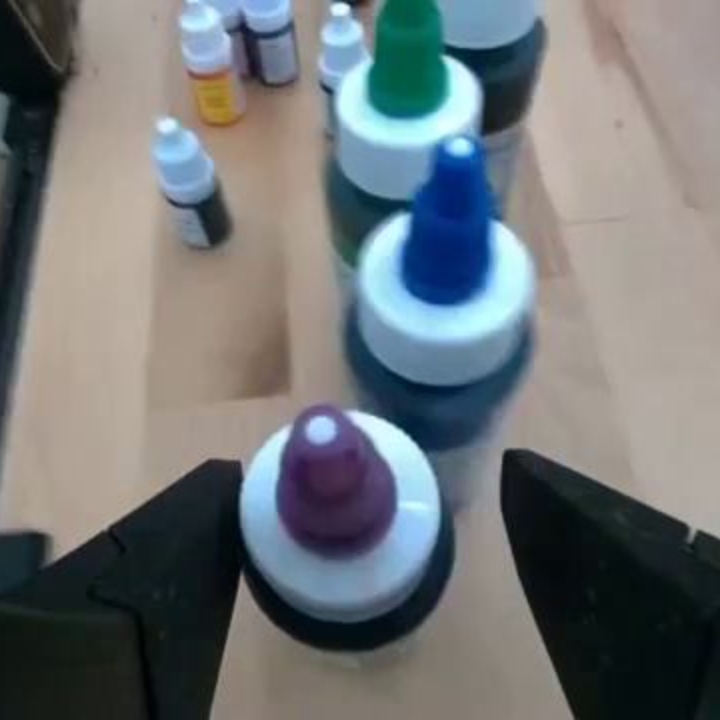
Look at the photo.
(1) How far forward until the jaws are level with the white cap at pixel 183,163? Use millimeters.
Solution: Approx. 112 mm.
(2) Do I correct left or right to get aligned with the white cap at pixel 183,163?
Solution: Left.
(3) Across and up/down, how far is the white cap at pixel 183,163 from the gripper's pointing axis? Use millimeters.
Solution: Left: 51 mm, up: 43 mm.
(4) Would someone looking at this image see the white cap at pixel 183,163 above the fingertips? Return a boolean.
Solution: True.
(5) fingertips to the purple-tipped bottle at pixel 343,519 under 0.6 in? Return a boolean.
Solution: False
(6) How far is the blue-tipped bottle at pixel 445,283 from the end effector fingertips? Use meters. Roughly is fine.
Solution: Approx. 0.03 m.
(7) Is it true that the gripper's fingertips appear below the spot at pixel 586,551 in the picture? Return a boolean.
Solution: False.
